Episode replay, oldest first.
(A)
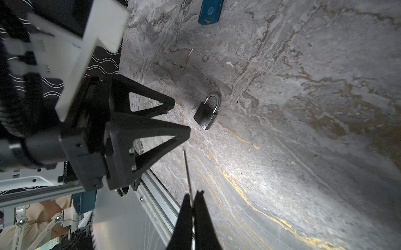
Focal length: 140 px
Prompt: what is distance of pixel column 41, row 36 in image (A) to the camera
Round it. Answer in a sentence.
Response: From the lens, pixel column 41, row 36 in image (A) is about 0.09 m away.

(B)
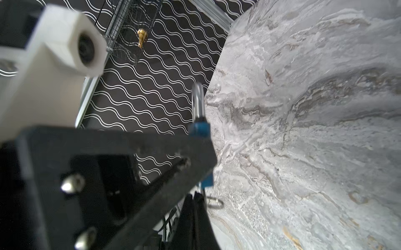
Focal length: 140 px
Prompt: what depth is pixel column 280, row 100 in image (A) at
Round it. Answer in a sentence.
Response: The camera is separated from pixel column 280, row 100 in image (A) by 0.15 m.

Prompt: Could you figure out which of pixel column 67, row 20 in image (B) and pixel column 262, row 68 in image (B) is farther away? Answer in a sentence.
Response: Between pixel column 262, row 68 in image (B) and pixel column 67, row 20 in image (B), the one that lies farther from the camera is pixel column 262, row 68 in image (B).

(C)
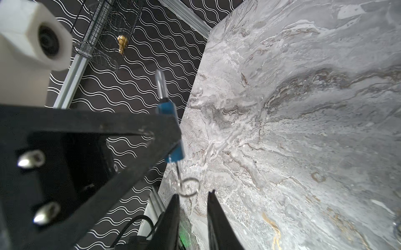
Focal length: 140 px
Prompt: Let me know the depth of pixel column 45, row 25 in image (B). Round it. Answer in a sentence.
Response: The depth of pixel column 45, row 25 in image (B) is 0.08 m.

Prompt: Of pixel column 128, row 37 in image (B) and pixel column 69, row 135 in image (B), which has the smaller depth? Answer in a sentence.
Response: In the depth comparison of pixel column 128, row 37 in image (B) and pixel column 69, row 135 in image (B), the closer one is pixel column 69, row 135 in image (B).

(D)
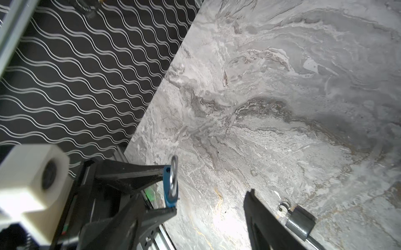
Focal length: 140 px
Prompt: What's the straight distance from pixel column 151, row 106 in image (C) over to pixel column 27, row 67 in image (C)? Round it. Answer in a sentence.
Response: The distance of pixel column 151, row 106 in image (C) from pixel column 27, row 67 in image (C) is about 0.51 m.

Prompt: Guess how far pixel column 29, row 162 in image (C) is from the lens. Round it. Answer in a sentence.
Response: The camera sees pixel column 29, row 162 in image (C) at a depth of 0.06 m.

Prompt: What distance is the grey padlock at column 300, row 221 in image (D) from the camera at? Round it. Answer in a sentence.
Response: Measured from the camera, the grey padlock at column 300, row 221 in image (D) is 0.22 m away.

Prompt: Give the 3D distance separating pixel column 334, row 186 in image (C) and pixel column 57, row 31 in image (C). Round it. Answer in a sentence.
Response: The estimated distance from pixel column 57, row 31 in image (C) to pixel column 334, row 186 in image (C) is 0.30 m.

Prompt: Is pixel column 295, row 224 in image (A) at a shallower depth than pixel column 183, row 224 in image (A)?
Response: No

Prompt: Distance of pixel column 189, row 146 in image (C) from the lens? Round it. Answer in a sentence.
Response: The distance between the camera and pixel column 189, row 146 in image (C) comes out to 0.47 m.

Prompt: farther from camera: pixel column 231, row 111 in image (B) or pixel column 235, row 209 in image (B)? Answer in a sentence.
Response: Out of pixel column 231, row 111 in image (B) and pixel column 235, row 209 in image (B), the one further from the camera is pixel column 231, row 111 in image (B).

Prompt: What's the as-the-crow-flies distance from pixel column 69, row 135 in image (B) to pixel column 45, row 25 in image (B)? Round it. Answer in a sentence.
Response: Taking depth into account, pixel column 69, row 135 in image (B) and pixel column 45, row 25 in image (B) are 0.07 m apart.

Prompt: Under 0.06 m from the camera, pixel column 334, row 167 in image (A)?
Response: No

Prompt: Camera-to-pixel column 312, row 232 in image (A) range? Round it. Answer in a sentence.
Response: The camera is separated from pixel column 312, row 232 in image (A) by 0.13 m.

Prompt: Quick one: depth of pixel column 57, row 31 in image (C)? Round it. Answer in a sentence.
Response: Pixel column 57, row 31 in image (C) sits 0.10 m from the camera.

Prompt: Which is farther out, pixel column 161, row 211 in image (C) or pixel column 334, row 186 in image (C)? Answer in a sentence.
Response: Out of pixel column 161, row 211 in image (C) and pixel column 334, row 186 in image (C), the one further from the camera is pixel column 161, row 211 in image (C).

